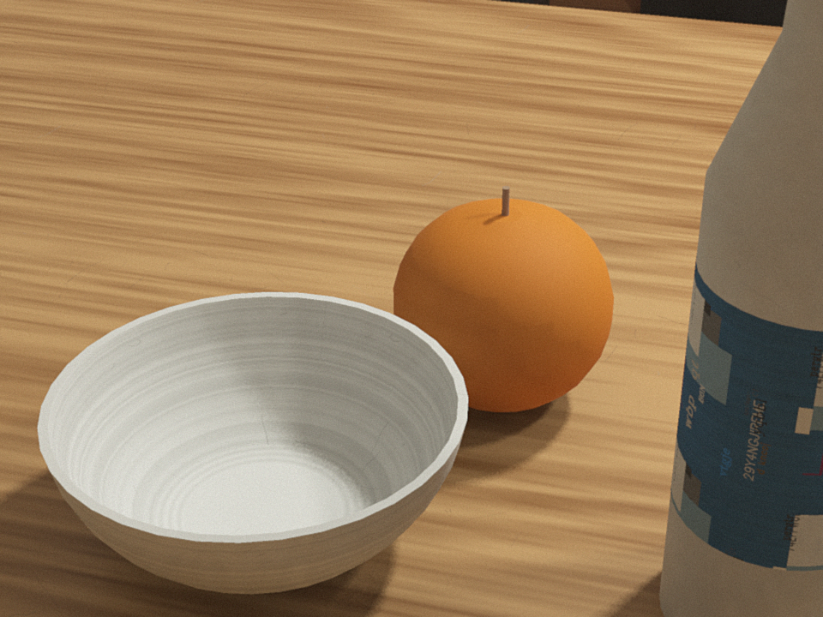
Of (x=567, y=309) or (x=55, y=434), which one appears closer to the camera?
(x=55, y=434)

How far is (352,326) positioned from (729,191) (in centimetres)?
17.4

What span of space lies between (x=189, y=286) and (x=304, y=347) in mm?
110

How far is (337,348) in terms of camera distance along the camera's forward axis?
1.631 feet

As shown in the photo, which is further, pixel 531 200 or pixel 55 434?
pixel 531 200

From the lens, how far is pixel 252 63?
793 millimetres

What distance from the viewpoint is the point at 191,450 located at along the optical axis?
1.603ft

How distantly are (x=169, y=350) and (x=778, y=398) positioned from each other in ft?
0.703

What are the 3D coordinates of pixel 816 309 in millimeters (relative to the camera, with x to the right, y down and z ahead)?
(96, 0, 347)

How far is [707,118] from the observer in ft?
2.393

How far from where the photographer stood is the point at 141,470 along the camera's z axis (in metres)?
0.475

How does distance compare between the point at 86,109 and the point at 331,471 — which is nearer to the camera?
the point at 331,471

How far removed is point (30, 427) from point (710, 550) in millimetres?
244

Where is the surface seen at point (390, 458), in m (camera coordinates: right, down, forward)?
(-0.007, 0.049, 0.477)

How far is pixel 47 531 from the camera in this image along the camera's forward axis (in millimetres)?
466

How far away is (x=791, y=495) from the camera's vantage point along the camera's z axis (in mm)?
376

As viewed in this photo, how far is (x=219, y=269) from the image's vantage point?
0.606 metres
